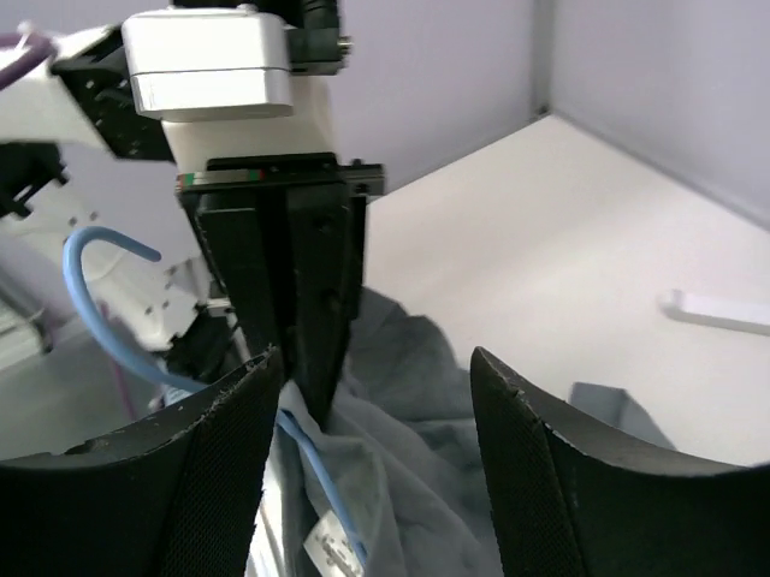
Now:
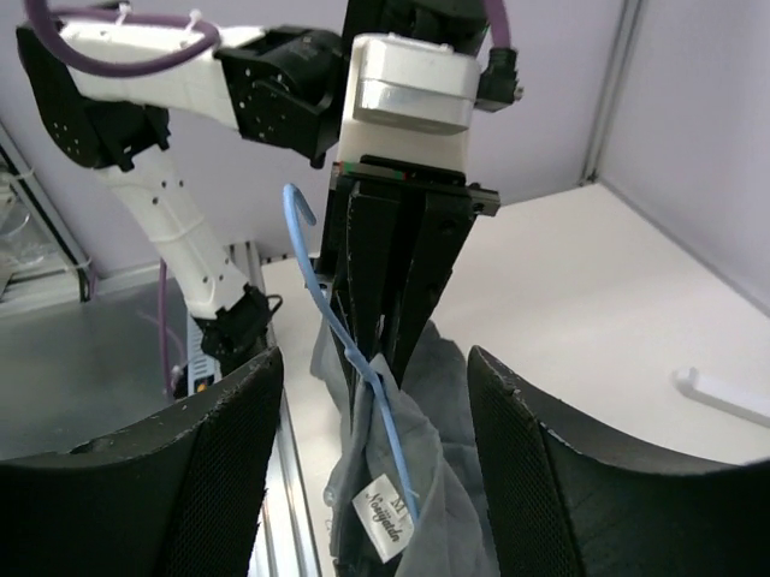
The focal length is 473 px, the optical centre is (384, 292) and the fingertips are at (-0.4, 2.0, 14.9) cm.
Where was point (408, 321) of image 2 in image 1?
[313, 339]
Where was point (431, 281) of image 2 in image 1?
[325, 288]
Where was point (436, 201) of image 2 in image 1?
[300, 197]
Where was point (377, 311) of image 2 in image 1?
[274, 335]
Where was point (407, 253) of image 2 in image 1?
[287, 262]
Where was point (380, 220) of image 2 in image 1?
[242, 233]
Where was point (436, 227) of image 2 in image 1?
[310, 227]
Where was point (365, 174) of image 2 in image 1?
[208, 185]
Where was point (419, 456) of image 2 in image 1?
[363, 482]
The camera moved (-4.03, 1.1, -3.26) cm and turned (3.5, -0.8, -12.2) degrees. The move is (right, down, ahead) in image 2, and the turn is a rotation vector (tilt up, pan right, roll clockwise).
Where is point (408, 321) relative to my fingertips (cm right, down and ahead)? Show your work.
Same point in image 1: (313, 339)
Lens distortion: small
Without the rotation = (313, 339) rotated by (-3.5, 0.8, 12.2) degrees = (308, 353)
Shift in x = 308 - 408 = -100 px
Pixels from centre = 308 - 384 = -76 px
Depth = (focal length · move right - pixels from centre · move ahead) / shift = (473 · (-4.03) - (-76) · (-3.26)) / (-100) = (-1906.19 - 247.76) / (-100) = -2153.95 / (-100) = 21.5 cm
Right of the camera = (x - centre x) · depth / focal length = (408 - 384) · 21.5 / 473 = 1.1 cm
Down from the camera = (y - centre y) · depth / focal length = (321 - 292) · 21.5 / 473 = 1.3 cm
Offset = (right, down, depth) - fingertips = (1.1, 1.3, 21.5) - (-0.4, 2.0, 14.9) = (1.5, -0.7, 6.6) cm
Between the fingers? no
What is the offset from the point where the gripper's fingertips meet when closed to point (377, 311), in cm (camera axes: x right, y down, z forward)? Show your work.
Same point in image 1: (274, 335)
Lens distortion: small
Without the rotation = (274, 335) rotated by (-3.5, 0.8, 12.2) degrees = (271, 340)
Shift in x = 271 - 377 = -106 px
Pixels from centre = 271 - 384 = -113 px
Depth = (focal length · move right - pixels from centre · move ahead) / shift = (473 · (-4.03) - (-113) · (-3.26)) / (-106) = (-1906.19 - 368.38) / (-106) = -2274.57 / (-106) = 21.5 cm
Right of the camera = (x - centre x) · depth / focal length = (377 - 384) · 21.5 / 473 = -0.3 cm
Down from the camera = (y - centre y) · depth / focal length = (311 - 292) · 21.5 / 473 = 0.9 cm
Offset = (right, down, depth) - fingertips = (-0.3, 0.9, 21.5) - (-0.4, 2.0, 14.9) = (0.1, -1.1, 6.6) cm
Between the fingers? no
